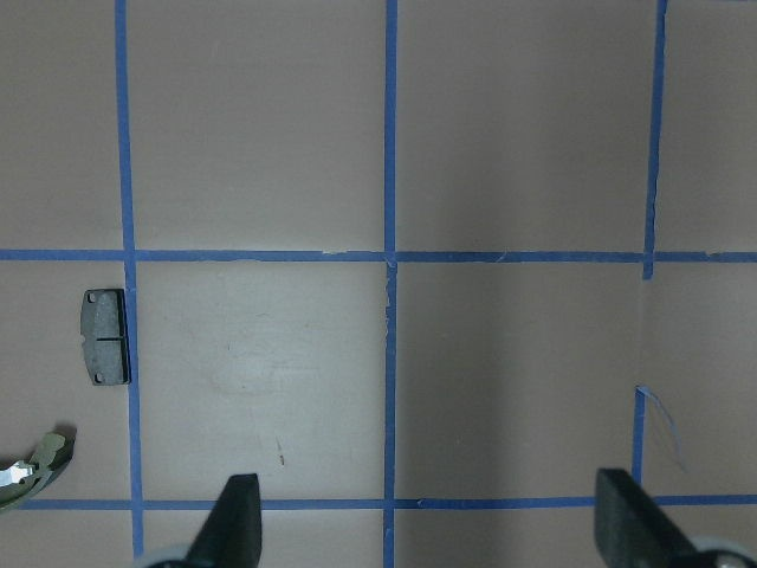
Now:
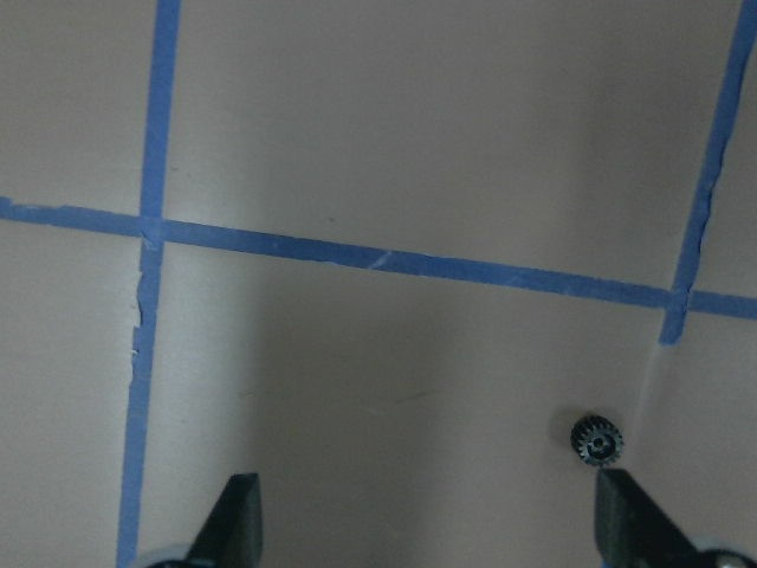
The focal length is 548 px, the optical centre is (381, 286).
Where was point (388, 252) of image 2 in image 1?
[505, 252]
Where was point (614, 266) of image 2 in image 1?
[614, 245]
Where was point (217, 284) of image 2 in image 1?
[424, 279]
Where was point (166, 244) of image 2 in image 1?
[398, 263]
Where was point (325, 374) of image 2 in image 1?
[481, 318]
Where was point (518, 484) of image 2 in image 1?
[584, 362]
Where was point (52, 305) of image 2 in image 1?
[344, 301]
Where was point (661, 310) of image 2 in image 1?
[641, 263]
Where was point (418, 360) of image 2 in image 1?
[526, 304]
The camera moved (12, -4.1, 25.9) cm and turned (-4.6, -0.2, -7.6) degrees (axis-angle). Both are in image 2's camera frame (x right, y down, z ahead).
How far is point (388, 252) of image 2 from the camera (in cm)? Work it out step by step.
Match in image 1: (505, 252)
Lens distortion: small
Without the rotation = (505, 252) rotated by (4.6, 0.2, 7.6) degrees = (514, 225)
Parallax in x = 514 - 388 = 126 px
Pixels from centre = 514 - 381 = 133 px
Depth = (focal length × move right - pixels from centre × move ahead) / parallax = (548 × 12 - 133 × 25.9) / 126 = (6576 - 3444.7) / 126 = 3131.3 / 126 = 24.9 cm
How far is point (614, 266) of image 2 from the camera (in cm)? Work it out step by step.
Match in image 1: (614, 245)
Lens distortion: small
Without the rotation = (614, 245) rotated by (4.6, 0.2, 7.6) degrees = (624, 232)
Parallax in y = 232 - 266 = -34 px
Pixels from centre = 232 - 286 = -54 px
Depth = (focal length × move down - pixels from centre × move ahead) / parallax = (548 × (-4.1) - (-54) × 25.9) / (-34) = (-2246.8 - (-1398.6)) / (-34) = -848.2 / (-34) = 24.9 cm
